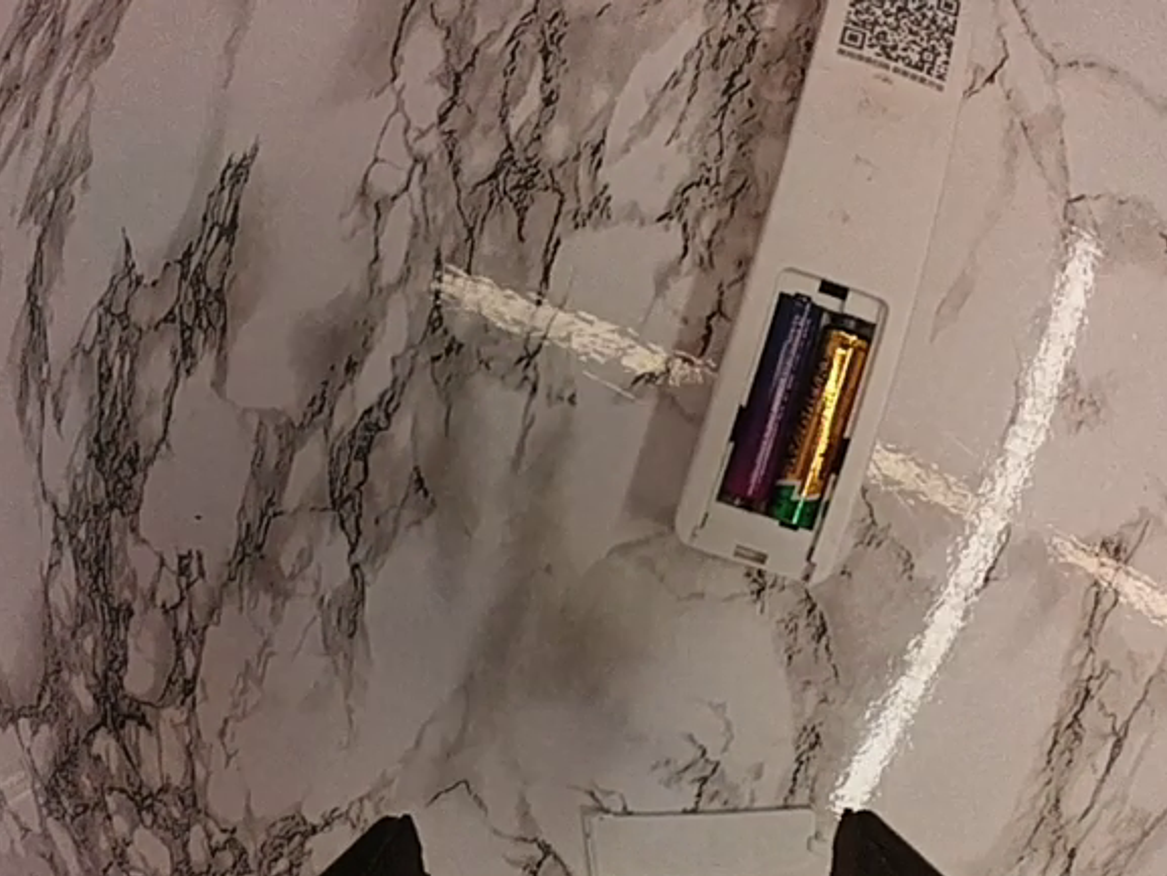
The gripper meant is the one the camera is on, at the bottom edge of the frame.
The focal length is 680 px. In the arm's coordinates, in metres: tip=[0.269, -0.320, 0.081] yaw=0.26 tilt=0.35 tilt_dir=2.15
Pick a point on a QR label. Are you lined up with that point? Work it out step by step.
QR label: at (901, 35)
Where the gripper would land: (661, 687)
Gap right in the picture ≈ 0.059 m
Gap up in the picture ≈ 0.153 m
Picture right, in the arm's axes = (cos(yaw), sin(yaw)) = (cos(0.26), sin(0.26)) = (0.966, 0.257)
Picture up, in the arm's axes = (-sin(yaw), cos(yaw)) = (-0.257, 0.966)
Move = gap right * picture right + gap up * picture up = 0.059 * (0.966, 0.257) + 0.153 * (-0.257, 0.966) = (0.018, 0.163) m
Goal = tip + move = (0.269, -0.320) + (0.018, 0.163) = (0.287, -0.157) m
Distance to move = sqrt(0.018^2 + 0.163^2) = 0.164 m
Lined up (within 0.02 m)? 0.164 >= 0.02, so no
